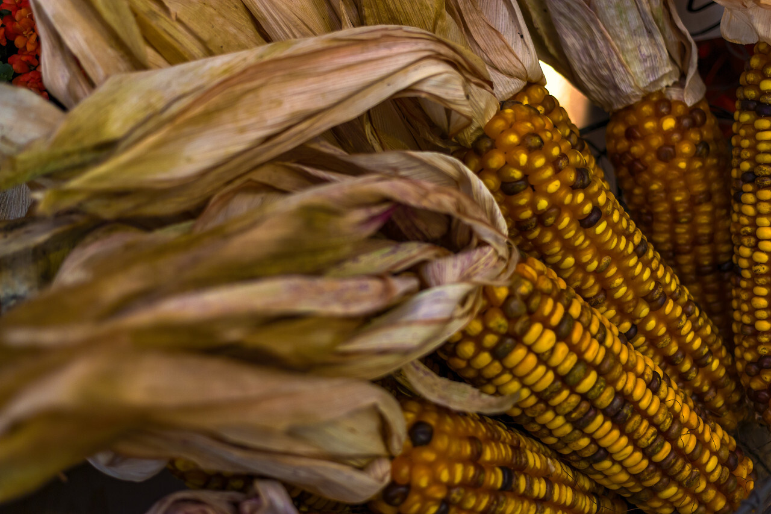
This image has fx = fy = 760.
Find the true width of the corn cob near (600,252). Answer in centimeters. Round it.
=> 4 cm
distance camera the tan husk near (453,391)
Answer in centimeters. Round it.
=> 25 cm
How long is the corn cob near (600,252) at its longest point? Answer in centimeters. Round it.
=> 15 cm
